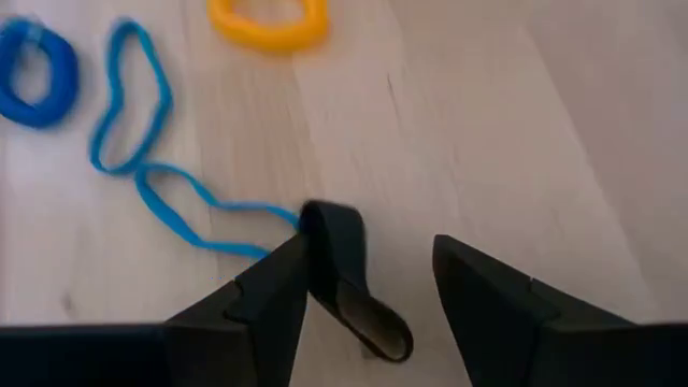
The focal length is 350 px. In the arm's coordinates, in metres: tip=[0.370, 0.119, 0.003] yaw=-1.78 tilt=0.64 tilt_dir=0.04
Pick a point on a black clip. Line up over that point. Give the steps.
Black clip: at (349, 282)
Going straight down, the gripper lands at: (380, 255)
Offset right in the image ≈ -0.009 m
Offset up in the image ≈ -0.010 m
Image right, in the arm's axes = (cos(yaw), sin(yaw)) = (cos(-1.78), sin(-1.78)) = (-0.208, -0.978)
Image up, in the arm's axes = (-sin(yaw), cos(yaw)) = (0.978, -0.208)
Move = offset right · image right + offset up · image up = -0.009 · (-0.208, -0.978) + (-0.010) · (0.978, -0.208) = (-0.008, 0.011) m
New position = tip + move = (0.370, 0.119) + (-0.008, 0.011) = (0.362, 0.130) m
Distance to move = √((-0.008)² + 0.011²) = 0.014 m
Already lined up (within 0.02 m)? 0.014 < 0.02, so yes
